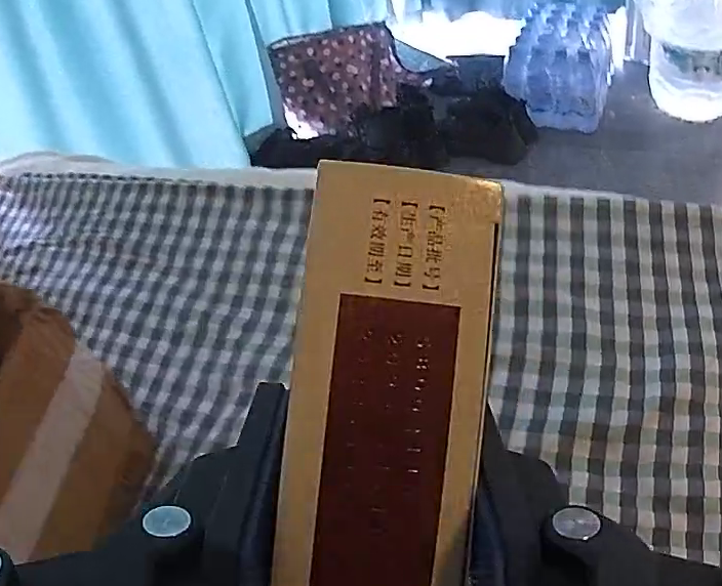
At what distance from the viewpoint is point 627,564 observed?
0.221 feet

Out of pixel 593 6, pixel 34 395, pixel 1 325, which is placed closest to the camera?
pixel 34 395

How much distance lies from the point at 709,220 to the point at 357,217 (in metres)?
0.374

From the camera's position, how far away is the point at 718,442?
298mm

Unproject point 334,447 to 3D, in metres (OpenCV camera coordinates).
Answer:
(-0.004, 0.021, 0.086)

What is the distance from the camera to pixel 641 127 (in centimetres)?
146.4

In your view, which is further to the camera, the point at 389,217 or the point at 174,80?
the point at 174,80

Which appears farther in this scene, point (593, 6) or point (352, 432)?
point (593, 6)

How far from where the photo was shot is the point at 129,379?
16.69 inches

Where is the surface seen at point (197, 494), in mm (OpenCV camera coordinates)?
(-23, 29, 84)

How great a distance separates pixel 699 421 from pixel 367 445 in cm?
29.5

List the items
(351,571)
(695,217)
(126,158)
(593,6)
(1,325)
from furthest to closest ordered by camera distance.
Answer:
(593,6) → (126,158) → (695,217) → (1,325) → (351,571)

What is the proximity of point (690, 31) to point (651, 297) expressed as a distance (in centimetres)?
130.4

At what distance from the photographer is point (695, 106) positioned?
1408mm

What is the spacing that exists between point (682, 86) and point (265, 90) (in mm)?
1049

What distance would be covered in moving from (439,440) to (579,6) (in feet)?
5.964

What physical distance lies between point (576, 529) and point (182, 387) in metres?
0.369

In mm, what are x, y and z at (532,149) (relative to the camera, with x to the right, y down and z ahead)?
(427, -354, 1502)

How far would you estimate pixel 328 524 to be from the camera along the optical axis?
0.085 metres

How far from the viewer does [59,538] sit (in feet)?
0.914

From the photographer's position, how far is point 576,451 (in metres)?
0.321

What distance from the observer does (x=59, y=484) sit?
28.2 centimetres

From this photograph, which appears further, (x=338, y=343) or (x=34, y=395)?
(x=34, y=395)
